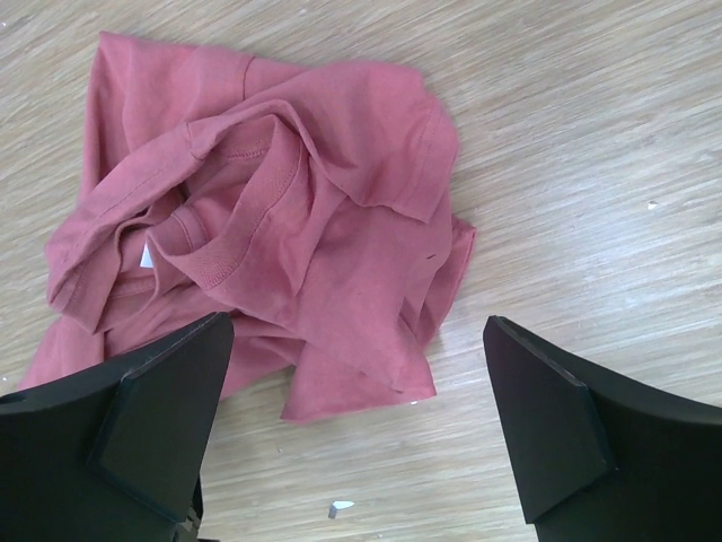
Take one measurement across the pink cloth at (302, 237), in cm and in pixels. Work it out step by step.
Physical span ≈ 23.3 cm
Edges: (75, 209), (467, 258)
Span in the image = √((467 − 75)² + (258 − 209)²) = 395 px
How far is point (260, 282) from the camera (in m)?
0.232
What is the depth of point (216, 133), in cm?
22.2
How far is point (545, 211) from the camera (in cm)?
25.7
